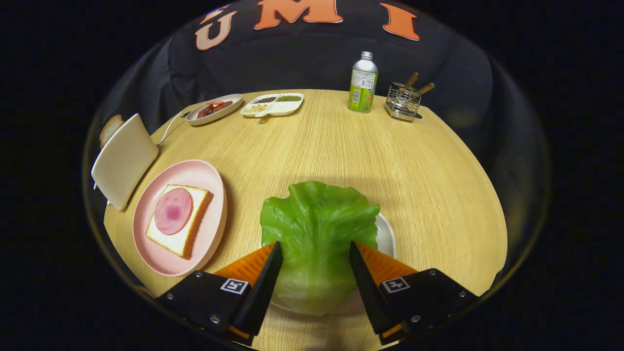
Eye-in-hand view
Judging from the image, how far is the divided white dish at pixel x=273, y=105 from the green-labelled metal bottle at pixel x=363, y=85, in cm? 23.0 cm
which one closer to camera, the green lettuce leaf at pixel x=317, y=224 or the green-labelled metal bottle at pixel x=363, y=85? the green lettuce leaf
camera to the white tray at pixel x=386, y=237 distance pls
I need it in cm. 14.3 cm
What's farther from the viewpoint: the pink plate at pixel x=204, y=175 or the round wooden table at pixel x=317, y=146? the round wooden table
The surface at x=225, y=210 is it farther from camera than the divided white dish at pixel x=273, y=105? no
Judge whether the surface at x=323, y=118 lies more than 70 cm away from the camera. no
